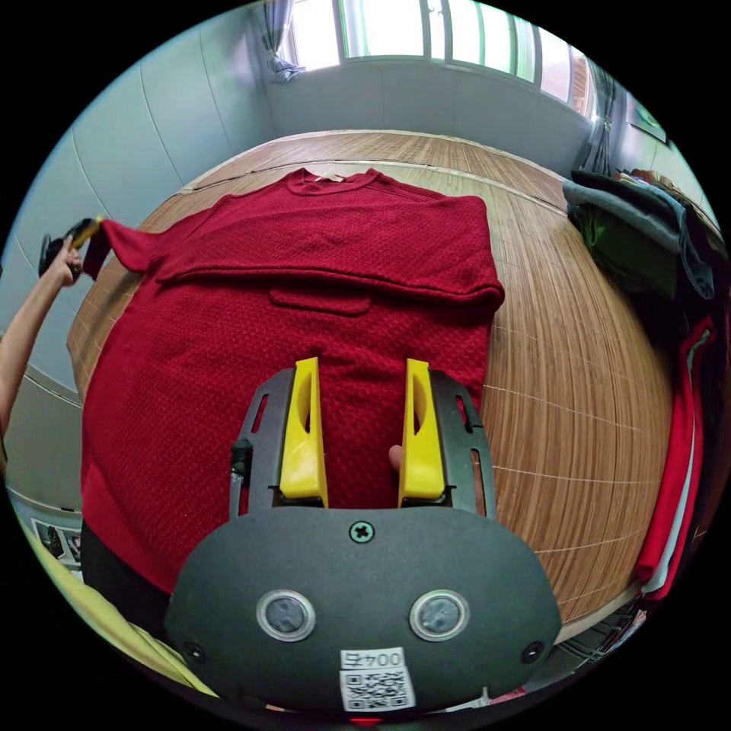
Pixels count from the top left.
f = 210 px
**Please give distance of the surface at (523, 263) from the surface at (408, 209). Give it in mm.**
204 millimeters

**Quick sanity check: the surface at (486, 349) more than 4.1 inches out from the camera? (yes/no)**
yes

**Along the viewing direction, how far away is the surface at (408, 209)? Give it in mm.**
281 millimeters

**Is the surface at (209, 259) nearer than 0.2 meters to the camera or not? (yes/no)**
no

